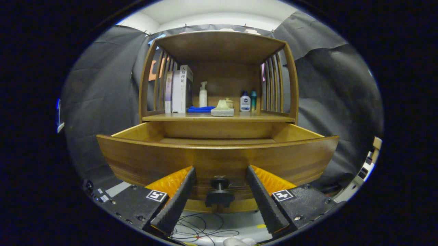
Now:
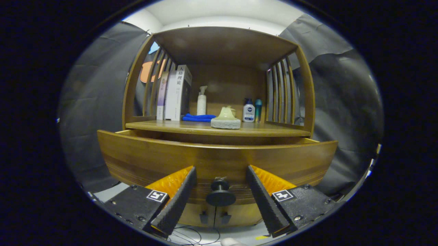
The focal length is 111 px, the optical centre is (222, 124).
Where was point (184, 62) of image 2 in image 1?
[186, 62]
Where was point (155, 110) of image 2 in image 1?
[164, 105]
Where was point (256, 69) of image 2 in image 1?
[251, 64]
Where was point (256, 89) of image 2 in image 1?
[251, 82]
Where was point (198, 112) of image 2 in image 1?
[200, 105]
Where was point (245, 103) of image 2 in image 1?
[241, 95]
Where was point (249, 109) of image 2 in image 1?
[245, 100]
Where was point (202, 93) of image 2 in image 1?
[202, 88]
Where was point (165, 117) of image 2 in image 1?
[172, 110]
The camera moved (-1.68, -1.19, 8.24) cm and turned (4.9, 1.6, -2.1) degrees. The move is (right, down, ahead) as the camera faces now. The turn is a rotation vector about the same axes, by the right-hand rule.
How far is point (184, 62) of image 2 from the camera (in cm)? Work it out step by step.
Match in image 1: (186, 62)
Lens distortion: too large to triangulate
Depth: about 50.1 cm
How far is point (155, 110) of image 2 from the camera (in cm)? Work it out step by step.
Match in image 1: (164, 105)
Lens distortion: too large to triangulate
Depth: about 38.8 cm
